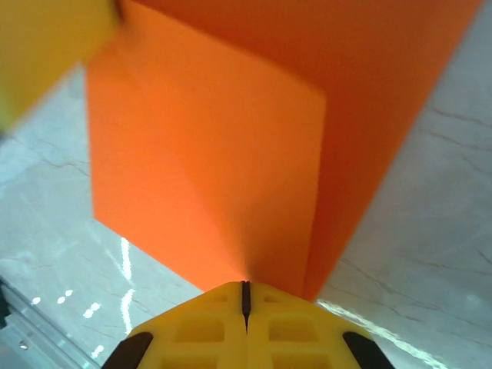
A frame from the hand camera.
The paper seen at (216, 170) is the target. How far do I shift sideways and vertically to align, in metres? The offset is 0.009 m to the left and 0.038 m up.
How far ahead, along the approach direction, is the paper seen at (216, 170) from the gripper fingers, in metres? 0.012 m in the pointing direction.
